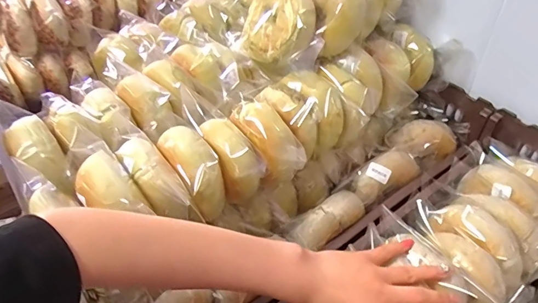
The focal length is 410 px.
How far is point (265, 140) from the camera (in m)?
0.452
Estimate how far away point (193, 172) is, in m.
0.429
